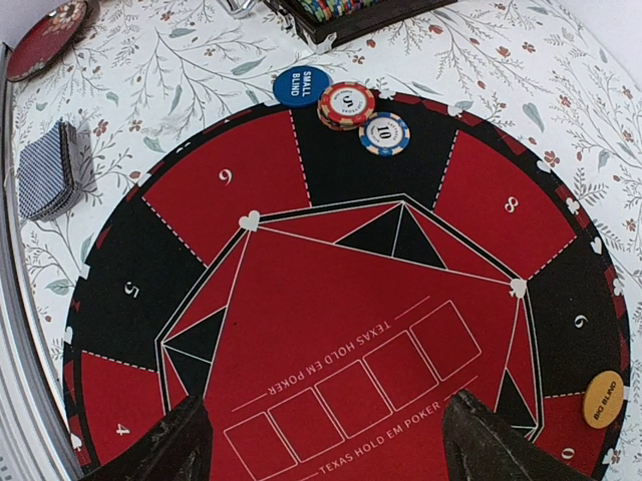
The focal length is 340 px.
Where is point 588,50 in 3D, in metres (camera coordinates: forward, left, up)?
(0.285, -0.324, 0.229)

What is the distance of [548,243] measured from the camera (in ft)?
0.75

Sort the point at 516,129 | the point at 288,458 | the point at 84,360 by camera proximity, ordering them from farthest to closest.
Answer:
the point at 516,129, the point at 84,360, the point at 288,458

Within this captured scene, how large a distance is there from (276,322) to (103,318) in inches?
5.68

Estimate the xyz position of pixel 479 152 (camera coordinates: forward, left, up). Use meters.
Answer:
(0.250, -0.127, 0.069)

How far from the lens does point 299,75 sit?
274 millimetres

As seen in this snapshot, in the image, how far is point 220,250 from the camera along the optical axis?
0.24 metres

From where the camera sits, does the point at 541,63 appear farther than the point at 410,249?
Yes

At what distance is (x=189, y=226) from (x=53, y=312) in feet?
0.52

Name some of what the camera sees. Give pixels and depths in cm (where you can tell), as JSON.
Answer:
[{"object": "orange BIG BLIND button", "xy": [604, 400]}, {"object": "blue SMALL BLIND button", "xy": [302, 86], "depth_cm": 26.9}]

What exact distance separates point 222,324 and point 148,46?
1.020 ft

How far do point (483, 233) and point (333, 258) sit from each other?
0.368ft

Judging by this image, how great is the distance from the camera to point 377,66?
279mm

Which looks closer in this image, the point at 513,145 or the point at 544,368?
the point at 544,368

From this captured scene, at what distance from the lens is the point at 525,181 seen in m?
0.24

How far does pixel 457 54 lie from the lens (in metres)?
0.28

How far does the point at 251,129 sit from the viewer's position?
0.27 meters

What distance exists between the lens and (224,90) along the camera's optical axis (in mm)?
280
